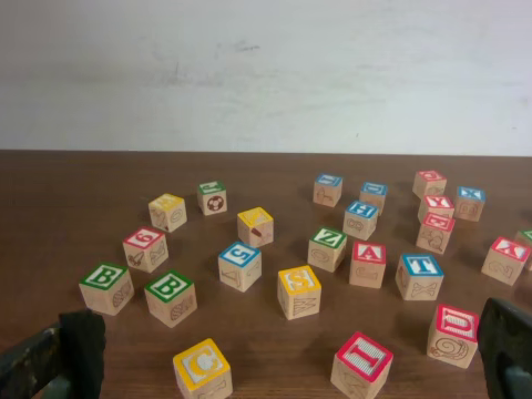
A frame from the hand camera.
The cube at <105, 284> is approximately 0.04 m in width.
